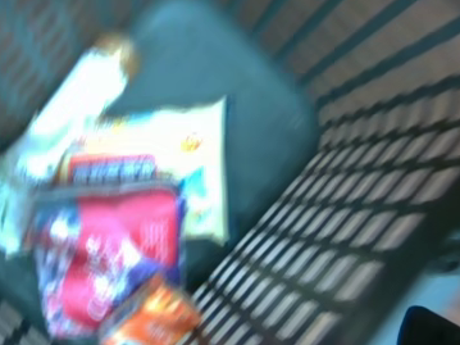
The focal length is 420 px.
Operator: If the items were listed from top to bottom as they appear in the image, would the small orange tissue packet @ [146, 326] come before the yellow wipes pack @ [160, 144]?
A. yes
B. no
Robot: B. no
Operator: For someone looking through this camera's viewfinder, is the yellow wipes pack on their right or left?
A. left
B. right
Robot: A. left
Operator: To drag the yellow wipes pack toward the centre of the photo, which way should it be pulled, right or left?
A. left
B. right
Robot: B. right
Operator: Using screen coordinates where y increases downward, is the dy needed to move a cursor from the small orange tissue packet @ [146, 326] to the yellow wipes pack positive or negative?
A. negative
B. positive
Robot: A. negative
